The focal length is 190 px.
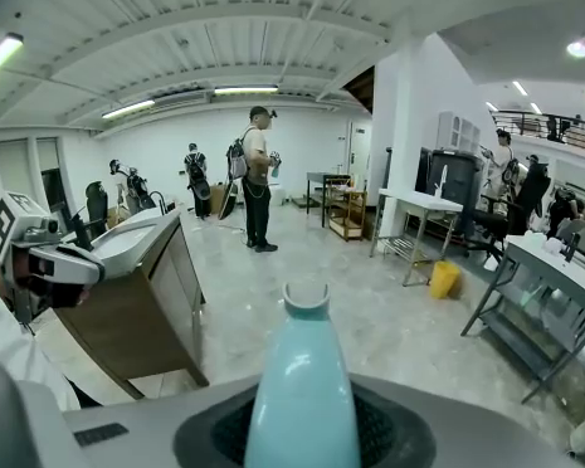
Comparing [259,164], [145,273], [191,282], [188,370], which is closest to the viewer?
[145,273]

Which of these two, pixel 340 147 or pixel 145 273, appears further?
pixel 340 147

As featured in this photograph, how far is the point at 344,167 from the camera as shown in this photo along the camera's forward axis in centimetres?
513.7

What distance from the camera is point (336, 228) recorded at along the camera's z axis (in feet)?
9.182

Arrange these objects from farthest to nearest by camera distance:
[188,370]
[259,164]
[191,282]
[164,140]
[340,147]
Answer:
1. [340,147]
2. [164,140]
3. [259,164]
4. [191,282]
5. [188,370]

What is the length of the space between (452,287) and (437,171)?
134.1cm

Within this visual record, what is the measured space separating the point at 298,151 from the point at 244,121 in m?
1.448

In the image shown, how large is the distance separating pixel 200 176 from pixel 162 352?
3.589 m

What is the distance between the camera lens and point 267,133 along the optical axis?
446.4 centimetres

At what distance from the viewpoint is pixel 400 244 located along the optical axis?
198.7 cm

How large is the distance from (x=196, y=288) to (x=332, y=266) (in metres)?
1.292

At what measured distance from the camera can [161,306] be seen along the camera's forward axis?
0.589m

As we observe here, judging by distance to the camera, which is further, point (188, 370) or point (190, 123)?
point (190, 123)

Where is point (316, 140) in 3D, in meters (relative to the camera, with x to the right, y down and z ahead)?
(0.571, -2.402, 4.773)

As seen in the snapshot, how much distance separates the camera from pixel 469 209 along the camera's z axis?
5.373 feet

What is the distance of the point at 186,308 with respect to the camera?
0.913 m

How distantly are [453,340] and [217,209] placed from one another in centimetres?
445.2

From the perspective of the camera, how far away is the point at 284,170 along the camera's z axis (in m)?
4.817

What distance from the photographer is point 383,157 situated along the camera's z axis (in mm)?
2637

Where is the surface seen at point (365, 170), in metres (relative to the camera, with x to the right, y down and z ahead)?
(2.033, -1.874, 5.256)

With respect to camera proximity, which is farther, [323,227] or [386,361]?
[323,227]

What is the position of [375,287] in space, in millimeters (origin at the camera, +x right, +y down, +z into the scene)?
(739, 456, 1541)

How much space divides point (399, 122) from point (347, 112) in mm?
3519
